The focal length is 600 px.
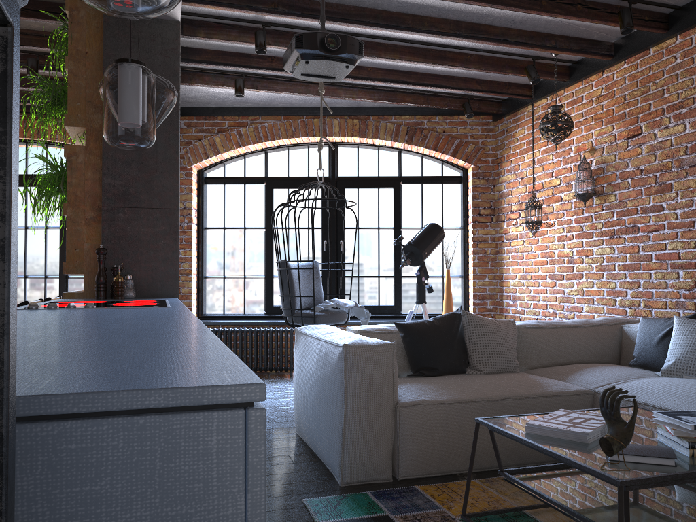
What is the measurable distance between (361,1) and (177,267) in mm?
2059

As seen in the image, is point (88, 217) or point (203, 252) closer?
point (88, 217)

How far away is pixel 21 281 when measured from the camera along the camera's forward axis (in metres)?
38.8

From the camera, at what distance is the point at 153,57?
11.1ft

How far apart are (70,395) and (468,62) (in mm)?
4717

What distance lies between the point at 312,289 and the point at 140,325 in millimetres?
3681

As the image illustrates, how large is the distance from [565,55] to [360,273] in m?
39.4

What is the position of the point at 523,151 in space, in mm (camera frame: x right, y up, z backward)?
(1673, 1076, -5739)

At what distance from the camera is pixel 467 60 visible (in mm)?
4750

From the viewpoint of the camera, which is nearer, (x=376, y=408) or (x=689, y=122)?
(x=376, y=408)

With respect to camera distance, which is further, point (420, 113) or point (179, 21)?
point (420, 113)

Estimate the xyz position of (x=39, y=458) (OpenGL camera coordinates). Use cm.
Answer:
(-26, -16, -51)

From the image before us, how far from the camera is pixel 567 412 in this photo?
7.44 feet

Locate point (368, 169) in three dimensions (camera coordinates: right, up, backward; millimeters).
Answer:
(1523, 7001, -44268)

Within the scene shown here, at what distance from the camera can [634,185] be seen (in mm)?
4400

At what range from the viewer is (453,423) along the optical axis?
9.43ft

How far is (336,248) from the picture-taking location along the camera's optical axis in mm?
6480

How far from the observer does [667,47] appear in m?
4.12

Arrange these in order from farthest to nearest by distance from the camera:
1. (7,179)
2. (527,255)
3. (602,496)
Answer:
1. (527,255)
2. (602,496)
3. (7,179)

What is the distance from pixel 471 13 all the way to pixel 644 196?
70.2 inches

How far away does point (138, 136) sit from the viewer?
90.8 inches

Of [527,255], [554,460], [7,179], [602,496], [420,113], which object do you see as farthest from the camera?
[420,113]

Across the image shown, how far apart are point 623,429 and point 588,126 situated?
12.3ft
